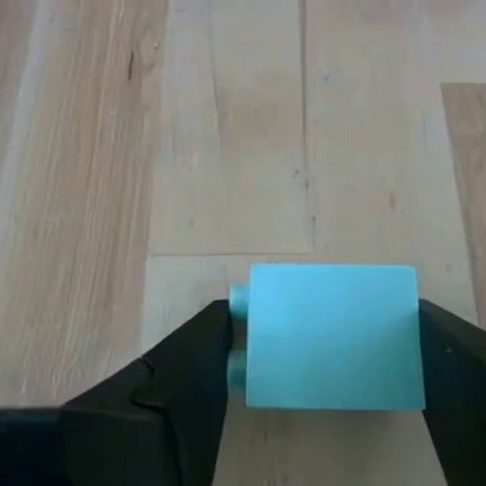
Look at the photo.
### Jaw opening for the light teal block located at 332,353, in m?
0.037

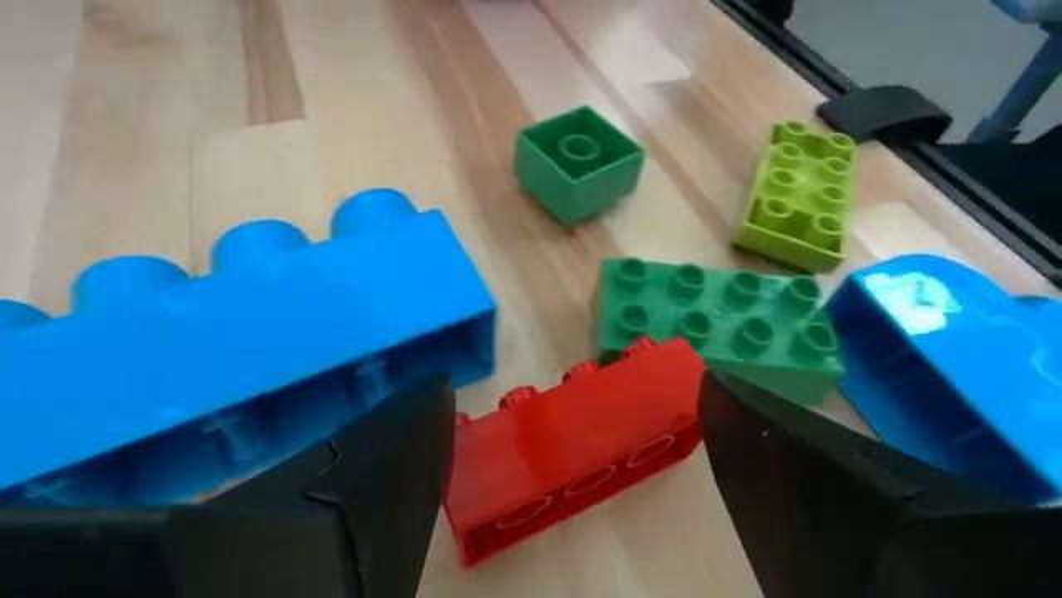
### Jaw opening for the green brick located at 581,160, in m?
0.036

